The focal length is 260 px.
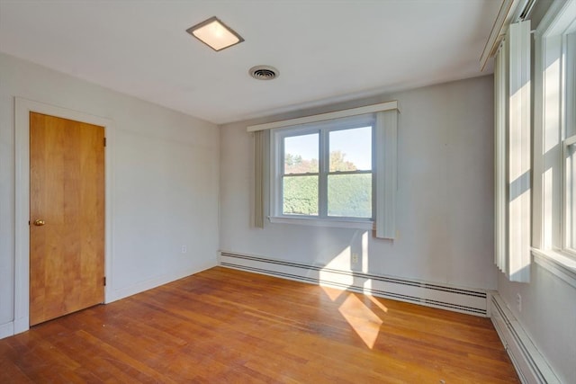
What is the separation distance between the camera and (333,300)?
9.93 feet

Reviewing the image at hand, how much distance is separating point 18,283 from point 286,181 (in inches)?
122

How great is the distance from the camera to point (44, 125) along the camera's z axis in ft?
8.31

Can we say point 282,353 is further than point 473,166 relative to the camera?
No

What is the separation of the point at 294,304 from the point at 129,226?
88.0 inches

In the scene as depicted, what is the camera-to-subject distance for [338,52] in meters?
2.27

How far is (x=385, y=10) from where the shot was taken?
5.73 feet

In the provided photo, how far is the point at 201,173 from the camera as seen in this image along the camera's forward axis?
423cm

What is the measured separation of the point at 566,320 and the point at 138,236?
3886mm

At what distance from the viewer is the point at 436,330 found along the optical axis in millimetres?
2355

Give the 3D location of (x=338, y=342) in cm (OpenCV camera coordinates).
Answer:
(43, 126, 218)

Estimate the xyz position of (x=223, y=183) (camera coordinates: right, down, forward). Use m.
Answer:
(-1.12, -0.16, 4.52)

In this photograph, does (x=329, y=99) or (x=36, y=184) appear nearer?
(x=36, y=184)

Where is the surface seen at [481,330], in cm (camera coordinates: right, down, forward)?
(174, 125, 234)

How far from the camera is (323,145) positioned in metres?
3.64

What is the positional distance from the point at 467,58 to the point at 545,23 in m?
0.85

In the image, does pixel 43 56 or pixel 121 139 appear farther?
pixel 121 139

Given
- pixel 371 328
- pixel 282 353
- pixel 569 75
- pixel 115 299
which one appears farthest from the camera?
pixel 115 299

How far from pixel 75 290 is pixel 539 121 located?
423 centimetres

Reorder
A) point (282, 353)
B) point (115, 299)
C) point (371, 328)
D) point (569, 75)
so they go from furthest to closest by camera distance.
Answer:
point (115, 299) → point (371, 328) → point (282, 353) → point (569, 75)

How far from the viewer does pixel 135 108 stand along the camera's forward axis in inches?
130

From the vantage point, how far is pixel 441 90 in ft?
9.41

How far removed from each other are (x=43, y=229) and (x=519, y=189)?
3.99 metres
